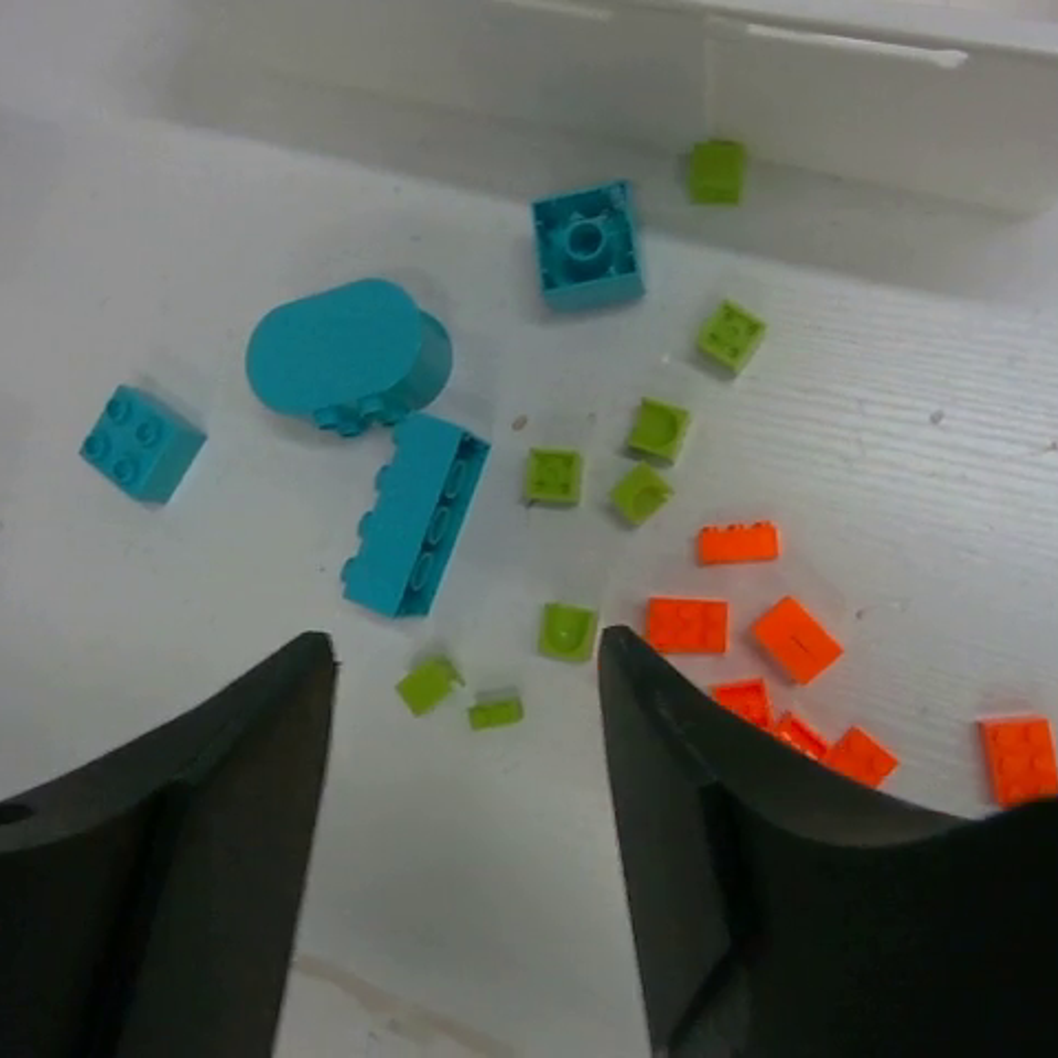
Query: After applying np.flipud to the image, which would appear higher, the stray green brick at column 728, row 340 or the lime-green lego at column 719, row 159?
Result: the stray green brick
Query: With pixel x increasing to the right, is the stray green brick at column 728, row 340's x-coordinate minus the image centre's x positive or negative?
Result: positive
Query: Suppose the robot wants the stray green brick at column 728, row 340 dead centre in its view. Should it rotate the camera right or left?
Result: right
